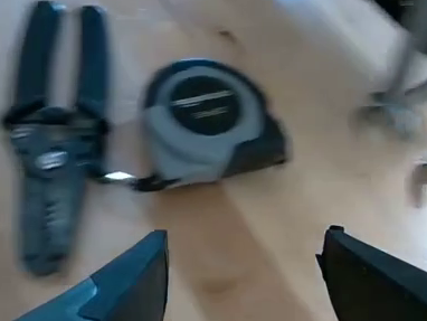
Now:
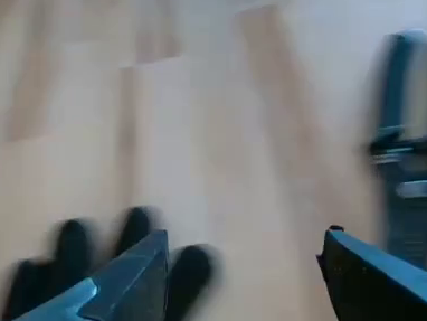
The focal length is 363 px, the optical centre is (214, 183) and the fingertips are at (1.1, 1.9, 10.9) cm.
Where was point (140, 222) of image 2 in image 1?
out of view
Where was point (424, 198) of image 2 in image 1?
[60, 167]
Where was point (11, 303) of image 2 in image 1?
out of view
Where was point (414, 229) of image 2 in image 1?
[52, 201]
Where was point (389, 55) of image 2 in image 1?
[29, 22]
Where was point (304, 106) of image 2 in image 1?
out of view
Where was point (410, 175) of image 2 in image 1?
[48, 146]
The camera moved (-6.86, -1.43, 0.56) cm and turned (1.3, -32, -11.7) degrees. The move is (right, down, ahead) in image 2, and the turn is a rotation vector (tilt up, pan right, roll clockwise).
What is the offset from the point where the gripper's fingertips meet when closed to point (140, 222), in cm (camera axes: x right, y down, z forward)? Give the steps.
Same point in image 1: out of view, so can't triangulate
Estimated depth ≈ 18.1 cm
Right of the camera = (x - centre x) · depth / focal length = (140 - 214) · 18.1 / 363 = -3.7 cm
Down from the camera = (y - centre y) · depth / focal length = (222 - 183) · 18.1 / 363 = 1.9 cm
Offset = (right, down, depth) - fingertips = (-3.7, 1.9, 18.1) - (1.1, 1.9, 10.9) = (-4.8, 0.0, 7.2) cm
If I closed now, would that point be between the fingertips? no
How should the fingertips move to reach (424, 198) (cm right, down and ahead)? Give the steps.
Same point in image 1: (60, 167)
Lens distortion: small
Without the rotation = (60, 167) rotated by (-1.3, 32, 11.7) degrees = (275, 168)
Parallax in x = 275 - 424 = -149 px
Pixels from centre = 275 - 214 = 61 px
Depth = (focal length · move right - pixels from centre · move ahead) / parallax = (363 · (-6.86) - 61 · 0.56) / (-149) = (-2490.18 - 34.16) / (-149) = -2524.34 / (-149) = 16.9 cm
Right of the camera = (x - centre x) · depth / focal length = (424 - 214) · 16.9 / 363 = 9.8 cm
Down from the camera = (y - centre y) · depth / focal length = (198 - 183) · 16.9 / 363 = 0.7 cm
Offset = (right, down, depth) - fingertips = (9.8, 0.7, 16.9) - (1.1, 1.9, 10.9) = (8.7, -1.2, 6.0) cm
If I closed now, would that point be between the fingertips? no
